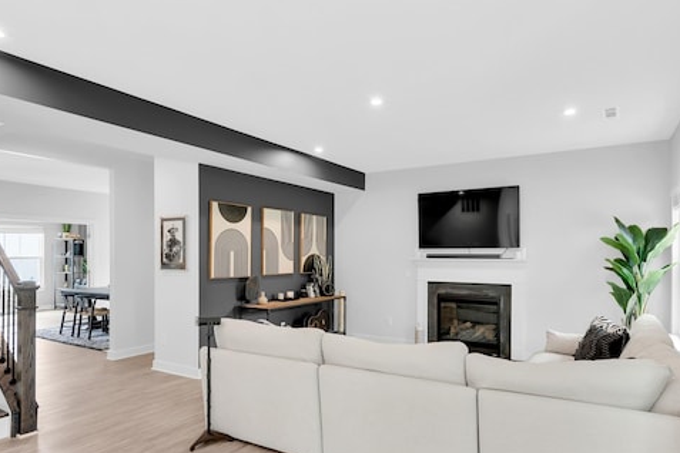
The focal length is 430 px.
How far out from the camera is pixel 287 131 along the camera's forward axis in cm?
447

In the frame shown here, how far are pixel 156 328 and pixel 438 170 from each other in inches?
164

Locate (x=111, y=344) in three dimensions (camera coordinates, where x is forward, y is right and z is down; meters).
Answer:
(5.71, -2.92, 1.53)

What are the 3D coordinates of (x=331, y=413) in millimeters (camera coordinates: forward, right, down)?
(2647, -49, 1176)

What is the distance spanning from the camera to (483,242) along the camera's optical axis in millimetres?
5553

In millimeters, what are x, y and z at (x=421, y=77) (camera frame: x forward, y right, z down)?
(3059, 579, -1040)

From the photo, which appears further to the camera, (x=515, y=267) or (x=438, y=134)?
(x=515, y=267)

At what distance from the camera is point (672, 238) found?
3.80m

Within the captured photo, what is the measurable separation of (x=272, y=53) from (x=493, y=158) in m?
3.74

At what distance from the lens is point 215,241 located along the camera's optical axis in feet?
16.6

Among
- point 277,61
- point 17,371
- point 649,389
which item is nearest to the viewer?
point 649,389

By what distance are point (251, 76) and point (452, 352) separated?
227cm

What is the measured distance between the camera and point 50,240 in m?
11.4

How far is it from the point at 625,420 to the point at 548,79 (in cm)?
228

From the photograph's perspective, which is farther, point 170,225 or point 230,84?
point 170,225

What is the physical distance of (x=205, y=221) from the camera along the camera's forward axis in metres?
5.01

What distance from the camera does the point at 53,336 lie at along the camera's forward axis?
7.29 metres

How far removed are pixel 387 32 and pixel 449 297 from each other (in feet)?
13.6

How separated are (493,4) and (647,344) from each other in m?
2.20

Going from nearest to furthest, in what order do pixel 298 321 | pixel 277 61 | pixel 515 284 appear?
1. pixel 277 61
2. pixel 515 284
3. pixel 298 321

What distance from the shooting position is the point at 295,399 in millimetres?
2788

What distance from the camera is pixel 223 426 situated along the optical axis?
125 inches

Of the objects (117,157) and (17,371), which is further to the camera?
(117,157)
